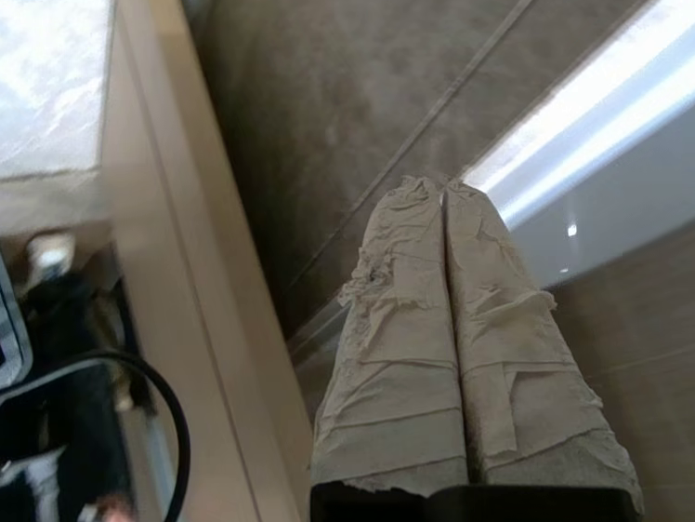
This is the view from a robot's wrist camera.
The depth of point (446,60) is 460 millimeters.
The depth of point (96,325) is 1599 millimeters.
The depth of point (398,0) is 502 millimeters.
The depth of point (332,166) is 674 millimeters.
The depth of point (131,183) is 1046 millimeters.
